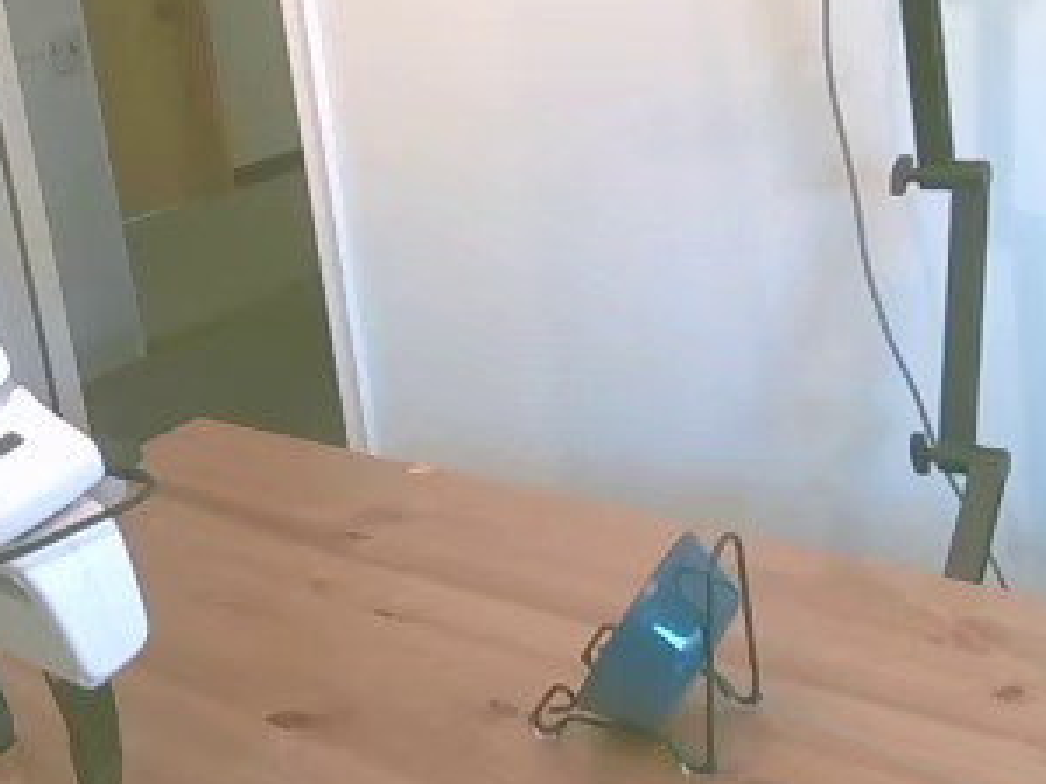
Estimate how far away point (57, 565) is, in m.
0.59
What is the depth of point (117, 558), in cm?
61.0
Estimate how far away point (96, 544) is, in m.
0.60
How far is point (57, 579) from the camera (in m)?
0.59
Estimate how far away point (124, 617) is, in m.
0.61
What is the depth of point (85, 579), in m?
0.60
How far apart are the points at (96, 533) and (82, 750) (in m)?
0.13
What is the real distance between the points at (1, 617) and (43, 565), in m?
0.07
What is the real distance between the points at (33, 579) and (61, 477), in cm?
4.4
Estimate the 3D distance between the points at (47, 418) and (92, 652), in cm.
10.7
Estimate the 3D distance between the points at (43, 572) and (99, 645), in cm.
4.4
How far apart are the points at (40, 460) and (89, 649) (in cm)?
8.4
